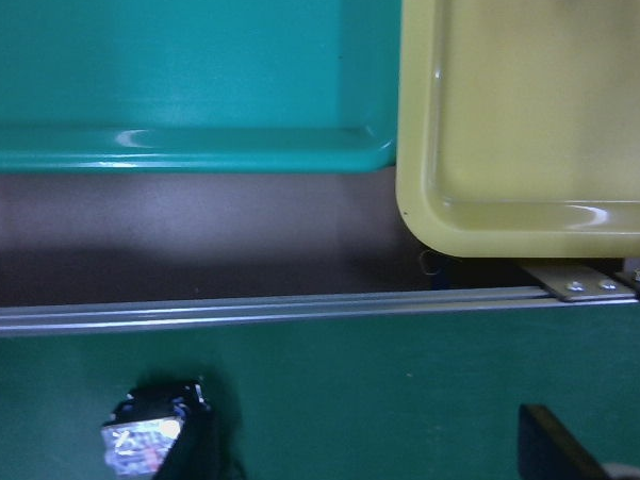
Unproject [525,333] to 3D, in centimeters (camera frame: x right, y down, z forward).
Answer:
(9.1, 4.2, 21.8)

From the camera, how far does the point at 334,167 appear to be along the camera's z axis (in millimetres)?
244

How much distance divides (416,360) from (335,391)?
1.55 inches

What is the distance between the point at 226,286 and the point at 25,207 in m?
0.118

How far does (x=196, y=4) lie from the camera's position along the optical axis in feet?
0.810

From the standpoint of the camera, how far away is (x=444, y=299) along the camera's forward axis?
225 millimetres

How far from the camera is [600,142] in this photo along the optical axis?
0.263 meters

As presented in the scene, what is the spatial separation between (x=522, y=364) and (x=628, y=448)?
71 mm

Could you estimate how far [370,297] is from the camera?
23.2 centimetres

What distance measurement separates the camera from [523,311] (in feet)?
0.707

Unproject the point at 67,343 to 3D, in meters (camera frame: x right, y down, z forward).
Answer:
(-0.112, 0.046, 0.221)

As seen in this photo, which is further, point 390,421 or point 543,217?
point 543,217

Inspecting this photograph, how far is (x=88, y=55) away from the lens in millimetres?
253

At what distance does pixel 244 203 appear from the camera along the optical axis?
10.81 inches

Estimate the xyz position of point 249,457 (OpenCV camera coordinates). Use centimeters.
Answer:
(-3.3, 10.3, 23.4)

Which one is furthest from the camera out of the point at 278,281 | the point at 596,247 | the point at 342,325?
the point at 278,281

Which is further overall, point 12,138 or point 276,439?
point 12,138

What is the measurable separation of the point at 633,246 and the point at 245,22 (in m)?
0.225

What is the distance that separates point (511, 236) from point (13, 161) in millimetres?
248

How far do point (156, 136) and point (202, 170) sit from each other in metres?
0.035

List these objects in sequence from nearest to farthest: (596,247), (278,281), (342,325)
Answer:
(342,325), (596,247), (278,281)

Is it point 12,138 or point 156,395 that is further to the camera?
point 12,138

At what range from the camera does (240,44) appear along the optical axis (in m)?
0.252
